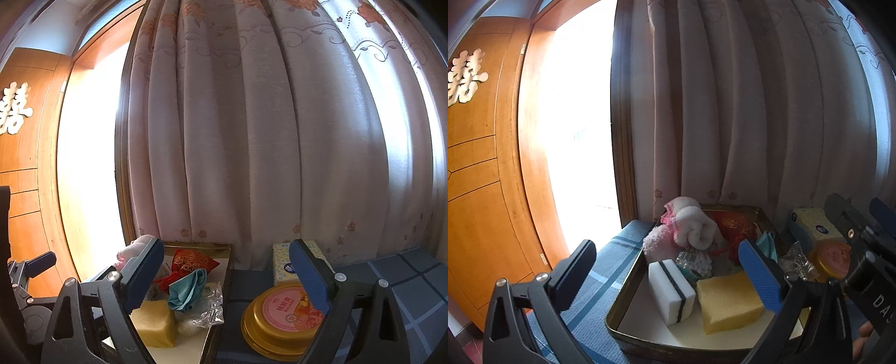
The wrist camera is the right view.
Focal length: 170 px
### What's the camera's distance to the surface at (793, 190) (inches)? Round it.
About 12 in

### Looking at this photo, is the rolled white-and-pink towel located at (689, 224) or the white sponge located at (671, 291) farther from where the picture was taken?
The rolled white-and-pink towel

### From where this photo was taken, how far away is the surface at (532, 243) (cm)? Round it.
About 77 cm

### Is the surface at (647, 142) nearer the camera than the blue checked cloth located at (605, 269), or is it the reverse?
The blue checked cloth located at (605, 269)

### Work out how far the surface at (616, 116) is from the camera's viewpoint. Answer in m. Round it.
About 0.39 m

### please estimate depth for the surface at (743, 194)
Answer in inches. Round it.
About 13 in

